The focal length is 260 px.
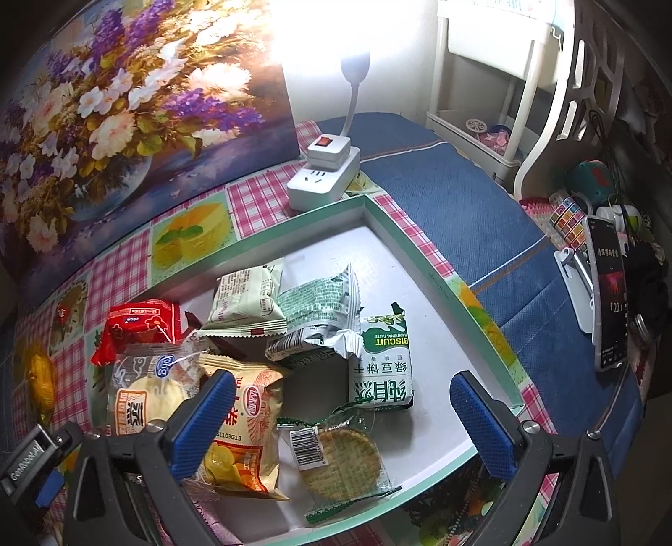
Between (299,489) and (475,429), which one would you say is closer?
(475,429)

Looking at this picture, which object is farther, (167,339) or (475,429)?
(167,339)

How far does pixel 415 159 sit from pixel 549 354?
0.309 meters

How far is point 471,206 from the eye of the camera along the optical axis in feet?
0.911

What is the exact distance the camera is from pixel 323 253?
0.240 meters

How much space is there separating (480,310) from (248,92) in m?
0.371

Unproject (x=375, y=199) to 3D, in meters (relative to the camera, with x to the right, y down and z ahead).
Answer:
(0.040, -0.111, 0.282)

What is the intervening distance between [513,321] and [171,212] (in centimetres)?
43.6

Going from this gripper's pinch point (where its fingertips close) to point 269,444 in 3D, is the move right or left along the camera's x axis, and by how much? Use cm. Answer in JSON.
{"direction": "left", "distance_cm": 4.6}

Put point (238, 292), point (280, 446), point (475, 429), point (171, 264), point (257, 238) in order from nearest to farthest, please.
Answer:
point (475, 429)
point (280, 446)
point (238, 292)
point (257, 238)
point (171, 264)

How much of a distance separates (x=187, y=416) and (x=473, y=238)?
288mm

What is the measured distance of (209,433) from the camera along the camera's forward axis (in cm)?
7.8

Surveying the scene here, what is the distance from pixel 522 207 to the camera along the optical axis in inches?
11.20

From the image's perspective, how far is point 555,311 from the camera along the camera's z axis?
204 millimetres

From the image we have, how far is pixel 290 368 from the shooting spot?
17.5 cm

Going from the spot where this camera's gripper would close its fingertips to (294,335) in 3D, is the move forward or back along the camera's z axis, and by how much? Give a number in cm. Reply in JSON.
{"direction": "forward", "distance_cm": 2.8}

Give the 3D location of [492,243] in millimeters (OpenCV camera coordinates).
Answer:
(170, -59, 249)

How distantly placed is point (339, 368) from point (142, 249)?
29.5 cm

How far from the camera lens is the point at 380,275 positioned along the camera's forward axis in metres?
0.227

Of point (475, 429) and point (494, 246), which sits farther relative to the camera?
point (494, 246)

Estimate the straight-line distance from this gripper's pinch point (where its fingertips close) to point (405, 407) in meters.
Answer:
0.062

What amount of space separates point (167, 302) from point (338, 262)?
0.169 metres

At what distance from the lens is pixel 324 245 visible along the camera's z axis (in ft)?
0.803

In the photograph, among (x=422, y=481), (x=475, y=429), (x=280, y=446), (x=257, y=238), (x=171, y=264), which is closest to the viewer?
(x=475, y=429)

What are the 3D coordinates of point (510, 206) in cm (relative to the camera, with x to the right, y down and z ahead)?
(23.4, -12.4, 28.3)

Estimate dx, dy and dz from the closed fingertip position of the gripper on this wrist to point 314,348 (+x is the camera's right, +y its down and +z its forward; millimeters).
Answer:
(-17, -5, 21)

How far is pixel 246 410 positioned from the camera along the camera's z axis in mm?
136
